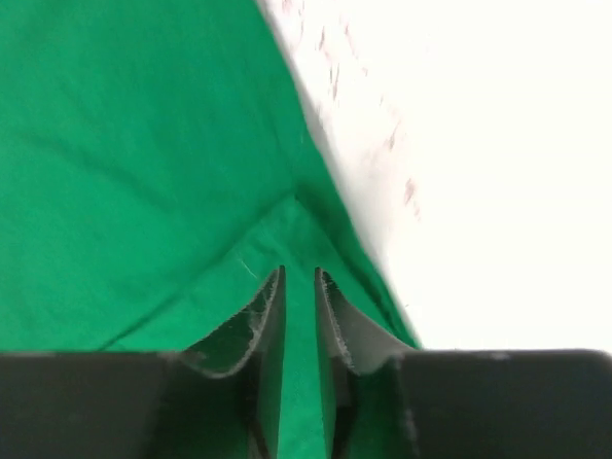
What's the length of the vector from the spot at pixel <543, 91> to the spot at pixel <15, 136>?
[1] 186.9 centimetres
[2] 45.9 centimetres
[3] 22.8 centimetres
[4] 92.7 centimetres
[3]
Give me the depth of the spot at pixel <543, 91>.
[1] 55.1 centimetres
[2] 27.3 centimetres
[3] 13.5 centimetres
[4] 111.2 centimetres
[3]
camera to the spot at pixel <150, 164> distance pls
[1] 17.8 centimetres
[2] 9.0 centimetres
[1]
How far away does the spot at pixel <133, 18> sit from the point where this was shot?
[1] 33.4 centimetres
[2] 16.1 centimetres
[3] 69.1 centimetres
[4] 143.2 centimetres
[2]
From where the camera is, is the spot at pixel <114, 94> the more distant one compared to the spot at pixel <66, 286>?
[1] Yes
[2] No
[2]
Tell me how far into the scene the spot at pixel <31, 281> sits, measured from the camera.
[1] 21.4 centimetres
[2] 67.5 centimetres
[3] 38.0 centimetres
[1]
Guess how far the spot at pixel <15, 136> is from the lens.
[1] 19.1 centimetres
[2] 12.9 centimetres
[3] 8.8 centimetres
[1]
